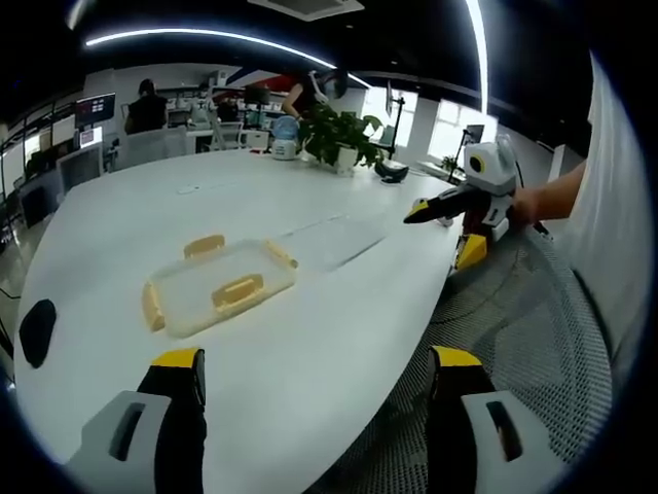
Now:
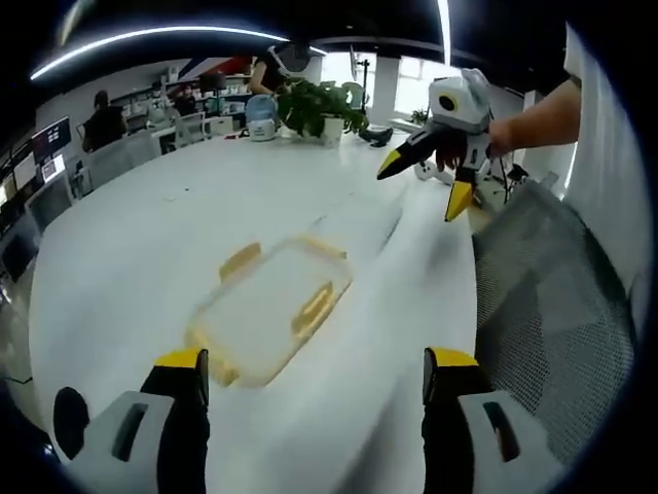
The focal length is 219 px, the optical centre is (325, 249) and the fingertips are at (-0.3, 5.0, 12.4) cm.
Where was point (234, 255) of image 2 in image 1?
[199, 240]
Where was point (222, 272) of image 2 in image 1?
[187, 250]
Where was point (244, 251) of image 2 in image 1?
[208, 239]
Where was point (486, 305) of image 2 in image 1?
[438, 337]
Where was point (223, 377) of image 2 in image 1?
[153, 322]
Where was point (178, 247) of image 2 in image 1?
[170, 229]
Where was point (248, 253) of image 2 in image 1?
[212, 242]
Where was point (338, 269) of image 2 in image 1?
[283, 273]
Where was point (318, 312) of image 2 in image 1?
[242, 297]
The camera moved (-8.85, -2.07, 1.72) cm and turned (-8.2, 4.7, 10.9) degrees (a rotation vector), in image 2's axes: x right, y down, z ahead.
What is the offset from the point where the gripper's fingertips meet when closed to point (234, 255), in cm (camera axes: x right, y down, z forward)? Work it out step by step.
Same point in image 1: (199, 240)
Lens distortion: too large to triangulate
Depth by eye ≈ 21.3 cm
Right of the camera ≈ -9.4 cm
Down from the camera ≈ 0.7 cm
From the fingertips = (right, down, depth) - fingertips = (-9.4, 0.7, 21.3) - (-0.3, 5.0, 12.4) = (-9.1, -4.3, 8.9) cm
Between the fingers? no
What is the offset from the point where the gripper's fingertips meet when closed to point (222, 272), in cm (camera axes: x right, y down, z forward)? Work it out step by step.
Same point in image 1: (187, 250)
Lens distortion: too large to triangulate
Depth by eye ≈ 20.3 cm
Right of the camera ≈ -10.4 cm
Down from the camera ≈ 2.3 cm
From the fingertips = (right, down, depth) - fingertips = (-10.4, 2.3, 20.3) - (-0.3, 5.0, 12.4) = (-10.1, -2.7, 7.9) cm
Between the fingers? no
